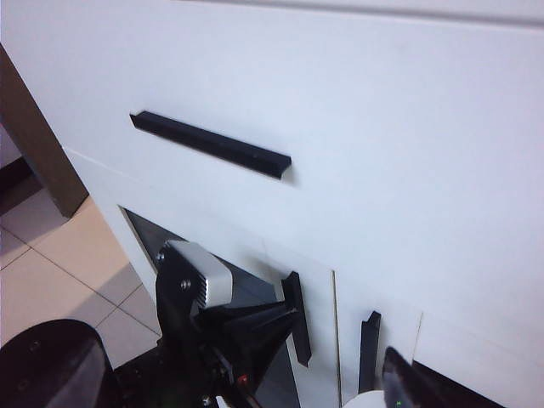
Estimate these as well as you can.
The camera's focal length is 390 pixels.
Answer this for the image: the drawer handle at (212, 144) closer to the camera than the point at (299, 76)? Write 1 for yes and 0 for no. 0
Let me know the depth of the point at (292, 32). 19.1 cm
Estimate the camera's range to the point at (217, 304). 26.0 cm
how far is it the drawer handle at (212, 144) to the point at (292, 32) 10.3 cm
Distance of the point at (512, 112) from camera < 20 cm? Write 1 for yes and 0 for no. 1
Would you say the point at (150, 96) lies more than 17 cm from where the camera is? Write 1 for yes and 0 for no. 1
